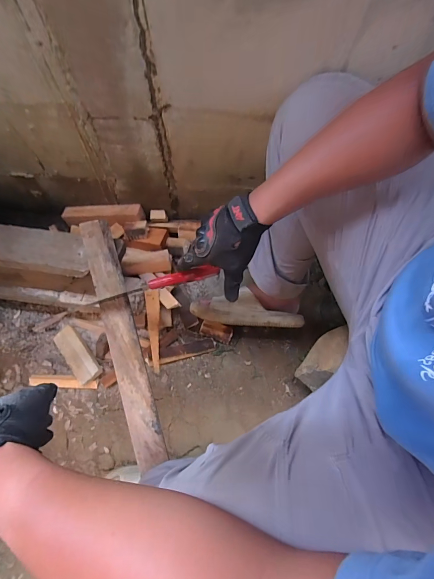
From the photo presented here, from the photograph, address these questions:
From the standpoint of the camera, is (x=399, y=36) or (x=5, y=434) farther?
(x=399, y=36)

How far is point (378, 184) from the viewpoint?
44.2cm

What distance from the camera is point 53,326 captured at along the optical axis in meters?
0.843

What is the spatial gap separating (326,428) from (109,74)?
62.3 centimetres

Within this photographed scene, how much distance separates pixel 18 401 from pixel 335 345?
620 millimetres

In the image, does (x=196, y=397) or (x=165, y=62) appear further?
(x=196, y=397)

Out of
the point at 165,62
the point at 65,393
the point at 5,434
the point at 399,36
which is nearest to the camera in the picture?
the point at 5,434

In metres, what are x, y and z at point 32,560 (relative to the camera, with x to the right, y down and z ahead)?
(-0.135, 0.198, 0.209)

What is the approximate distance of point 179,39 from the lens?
0.479 metres

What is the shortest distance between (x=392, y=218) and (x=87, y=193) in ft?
2.378

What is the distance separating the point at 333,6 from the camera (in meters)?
0.425

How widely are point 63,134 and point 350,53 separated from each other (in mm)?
551

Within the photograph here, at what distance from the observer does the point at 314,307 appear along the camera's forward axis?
0.895 m

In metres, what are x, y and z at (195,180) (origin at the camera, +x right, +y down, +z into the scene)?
(-0.055, -0.256, 0.752)

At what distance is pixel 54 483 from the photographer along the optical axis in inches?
9.06

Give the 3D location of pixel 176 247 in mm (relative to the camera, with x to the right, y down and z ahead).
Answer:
(-114, -108, 845)

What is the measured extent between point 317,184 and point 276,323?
0.416 m

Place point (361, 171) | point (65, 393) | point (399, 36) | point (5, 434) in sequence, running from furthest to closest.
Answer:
point (65, 393) > point (399, 36) > point (361, 171) > point (5, 434)

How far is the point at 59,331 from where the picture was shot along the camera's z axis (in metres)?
0.821

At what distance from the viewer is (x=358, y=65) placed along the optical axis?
49.6 cm

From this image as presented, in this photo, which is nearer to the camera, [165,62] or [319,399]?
[319,399]

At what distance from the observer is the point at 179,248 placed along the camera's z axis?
0.840 metres

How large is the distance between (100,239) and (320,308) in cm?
61.2
